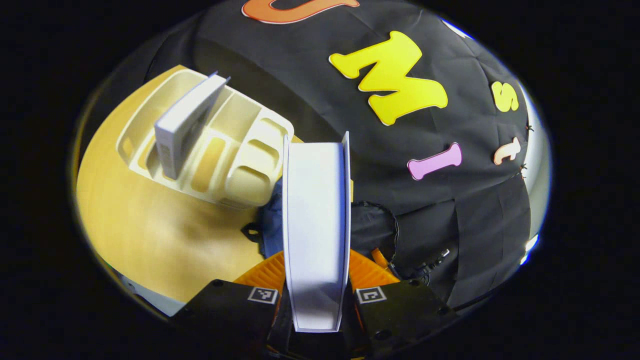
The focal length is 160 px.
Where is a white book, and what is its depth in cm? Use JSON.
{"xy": [315, 220], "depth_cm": 9.0}
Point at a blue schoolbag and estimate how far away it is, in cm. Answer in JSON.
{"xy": [272, 225], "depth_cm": 43.6}
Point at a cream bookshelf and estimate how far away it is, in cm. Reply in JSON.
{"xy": [240, 150], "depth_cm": 28.4}
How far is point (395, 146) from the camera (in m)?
0.553
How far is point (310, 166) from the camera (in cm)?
9.4
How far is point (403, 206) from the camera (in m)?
0.705
